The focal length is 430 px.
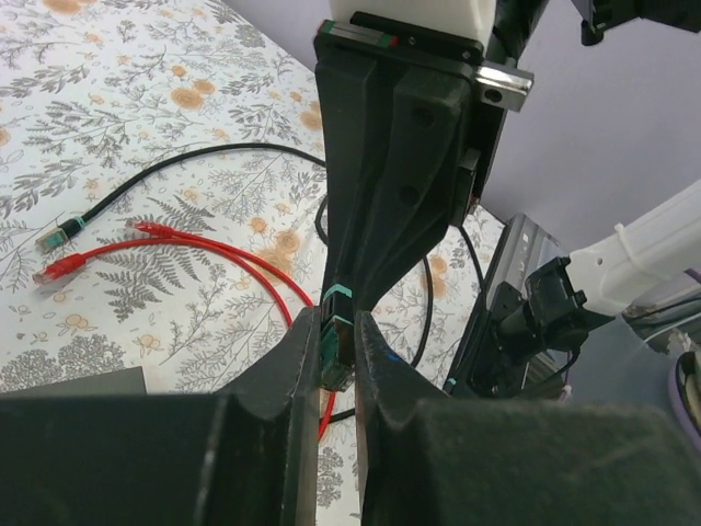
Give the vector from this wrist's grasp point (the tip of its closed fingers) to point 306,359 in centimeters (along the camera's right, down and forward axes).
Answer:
(-0.7, 0.3, -5.2)

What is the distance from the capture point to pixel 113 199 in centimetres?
42.3

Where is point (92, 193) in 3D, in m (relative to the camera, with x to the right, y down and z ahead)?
(-0.249, -0.073, 0.426)

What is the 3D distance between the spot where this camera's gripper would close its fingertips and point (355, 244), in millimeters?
47

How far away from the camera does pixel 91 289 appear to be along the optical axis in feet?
1.232

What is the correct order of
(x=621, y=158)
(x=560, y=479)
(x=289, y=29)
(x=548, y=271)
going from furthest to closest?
(x=289, y=29), (x=621, y=158), (x=548, y=271), (x=560, y=479)

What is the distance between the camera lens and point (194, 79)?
58.5 centimetres

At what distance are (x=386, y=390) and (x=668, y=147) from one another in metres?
0.718

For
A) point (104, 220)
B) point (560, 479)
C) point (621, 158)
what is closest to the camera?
point (560, 479)

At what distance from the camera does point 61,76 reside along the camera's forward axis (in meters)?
0.488

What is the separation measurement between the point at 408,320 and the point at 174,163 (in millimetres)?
328

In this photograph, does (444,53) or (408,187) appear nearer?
(444,53)

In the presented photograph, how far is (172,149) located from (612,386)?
0.683 meters

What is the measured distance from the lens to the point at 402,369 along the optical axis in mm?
91

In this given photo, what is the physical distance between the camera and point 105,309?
1.219 ft

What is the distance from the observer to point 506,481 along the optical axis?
0.030 metres

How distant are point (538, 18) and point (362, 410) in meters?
0.202

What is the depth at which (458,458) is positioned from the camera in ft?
0.105

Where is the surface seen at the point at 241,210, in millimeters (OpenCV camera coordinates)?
(-116, -65, 497)

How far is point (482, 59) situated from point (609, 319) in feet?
1.308

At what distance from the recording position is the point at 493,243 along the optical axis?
0.685m

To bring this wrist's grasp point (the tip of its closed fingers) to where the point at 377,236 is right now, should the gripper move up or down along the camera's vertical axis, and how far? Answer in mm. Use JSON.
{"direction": "up", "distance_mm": 31}

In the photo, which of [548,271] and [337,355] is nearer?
[337,355]

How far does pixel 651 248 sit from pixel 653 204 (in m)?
0.354

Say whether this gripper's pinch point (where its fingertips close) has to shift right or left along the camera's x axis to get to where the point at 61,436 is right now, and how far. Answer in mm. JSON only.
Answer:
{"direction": "left", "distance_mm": 20}

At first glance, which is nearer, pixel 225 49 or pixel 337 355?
pixel 337 355

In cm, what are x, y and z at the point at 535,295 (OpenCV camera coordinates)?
(21.9, 3.2, 48.4)
